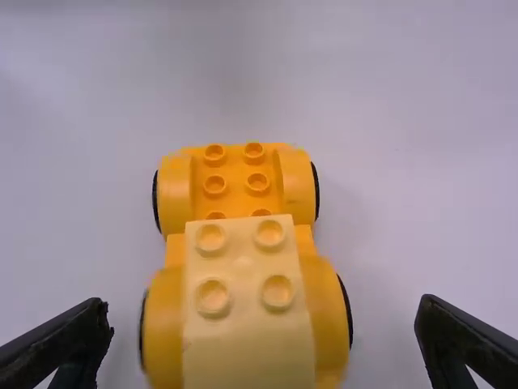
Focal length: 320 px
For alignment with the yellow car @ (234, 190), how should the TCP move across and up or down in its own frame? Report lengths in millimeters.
Aligning the claw with the yellow car @ (234, 190) in gripper coordinates takes 11 millimeters left and 22 millimeters up.

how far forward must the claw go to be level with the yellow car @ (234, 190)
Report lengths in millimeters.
Still 42 millimeters.

